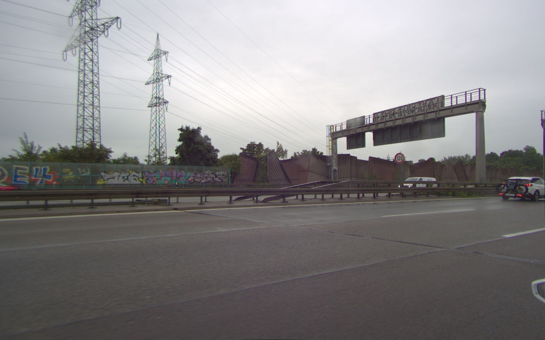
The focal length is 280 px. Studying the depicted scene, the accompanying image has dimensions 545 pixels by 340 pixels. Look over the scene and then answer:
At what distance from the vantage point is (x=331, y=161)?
41.4 meters

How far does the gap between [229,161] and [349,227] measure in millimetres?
28580

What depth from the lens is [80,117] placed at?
156 ft

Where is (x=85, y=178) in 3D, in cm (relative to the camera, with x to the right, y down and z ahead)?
(-1818, 57, 2680)

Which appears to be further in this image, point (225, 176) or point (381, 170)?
point (381, 170)

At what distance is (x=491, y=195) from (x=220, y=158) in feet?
88.7

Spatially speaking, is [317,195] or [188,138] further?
[188,138]

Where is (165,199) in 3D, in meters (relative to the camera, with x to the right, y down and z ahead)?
(-4.50, 1.09, 11.48)

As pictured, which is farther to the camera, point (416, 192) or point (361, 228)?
point (416, 192)

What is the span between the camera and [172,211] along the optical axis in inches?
382

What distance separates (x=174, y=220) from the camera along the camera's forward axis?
8027 millimetres

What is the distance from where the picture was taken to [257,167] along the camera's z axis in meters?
35.8

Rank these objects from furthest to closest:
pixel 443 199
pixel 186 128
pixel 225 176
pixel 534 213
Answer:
pixel 186 128, pixel 225 176, pixel 443 199, pixel 534 213

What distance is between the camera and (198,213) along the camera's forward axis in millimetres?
9372

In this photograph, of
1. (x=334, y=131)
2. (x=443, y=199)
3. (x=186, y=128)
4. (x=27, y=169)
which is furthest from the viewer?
(x=334, y=131)

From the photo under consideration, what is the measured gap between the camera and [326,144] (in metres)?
40.9

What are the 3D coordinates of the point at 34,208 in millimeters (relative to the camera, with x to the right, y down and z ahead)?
(-7850, 1161, 9139)

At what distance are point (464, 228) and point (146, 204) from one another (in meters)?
10.6

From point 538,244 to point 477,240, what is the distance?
111 centimetres

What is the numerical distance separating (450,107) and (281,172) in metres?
20.8

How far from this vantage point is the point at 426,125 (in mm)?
29541

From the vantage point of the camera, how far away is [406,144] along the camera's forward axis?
19.9 metres

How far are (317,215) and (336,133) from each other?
32.9 m
